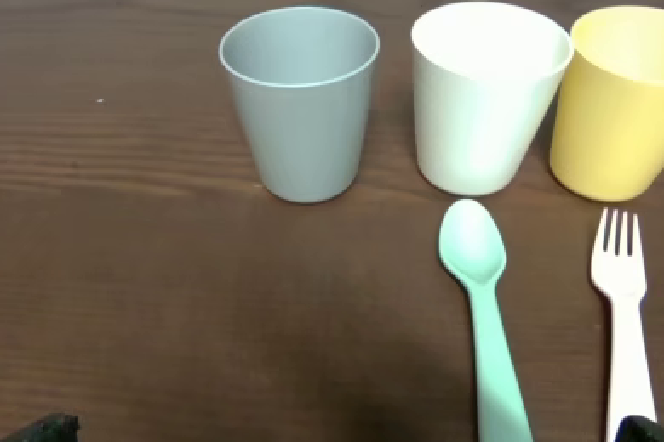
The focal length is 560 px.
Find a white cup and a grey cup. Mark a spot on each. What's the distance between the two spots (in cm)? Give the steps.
White cup: pixel (491, 46), depth ≈ 30.4 cm
Grey cup: pixel (297, 51), depth ≈ 30.1 cm
Offset across the image ≈ 10.7 cm
Depth offset = 30.4 − 30.1 = 0.3 cm
Straight-line distance = √(offset across the image² + depth offset²) = √(10.7² + 0.3²) = 10.7 cm
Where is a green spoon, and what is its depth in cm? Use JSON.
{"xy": [472, 243], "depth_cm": 28.1}
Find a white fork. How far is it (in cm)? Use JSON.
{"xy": [618, 281], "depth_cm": 26.9}
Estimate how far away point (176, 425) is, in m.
0.23
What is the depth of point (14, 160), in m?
0.34
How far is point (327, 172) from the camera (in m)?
0.29
